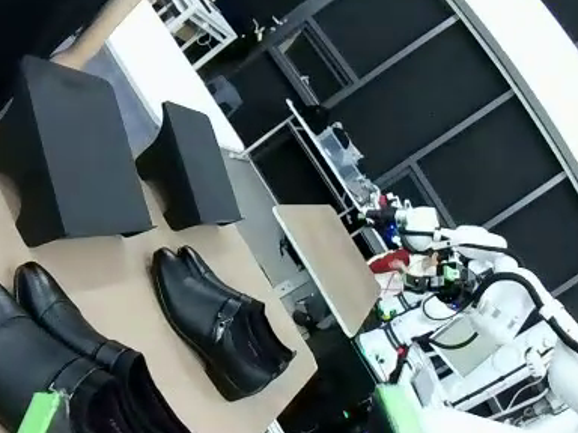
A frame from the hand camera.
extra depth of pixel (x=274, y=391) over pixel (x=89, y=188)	30 cm
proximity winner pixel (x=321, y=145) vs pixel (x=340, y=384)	pixel (x=340, y=384)
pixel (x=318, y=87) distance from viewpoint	461 cm
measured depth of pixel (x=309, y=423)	212 cm
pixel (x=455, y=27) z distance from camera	418 cm
